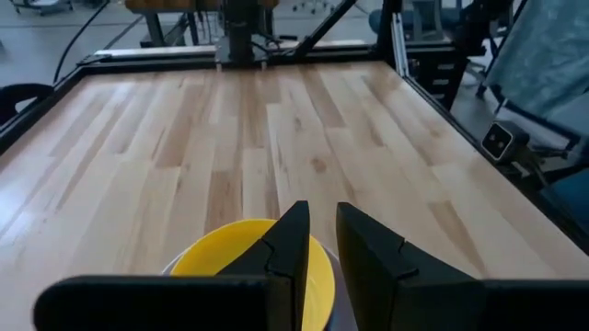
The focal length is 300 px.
The approach-axis offset between the TCP and the yellow bowl seen at 217,248 is 112 mm.
To line up on the yellow bowl seen at 217,248, the camera view shows the gripper should go down.
Seen from the wrist camera, the yellow bowl seen at 217,248 is offset from the fingertips by 76 mm to the left.
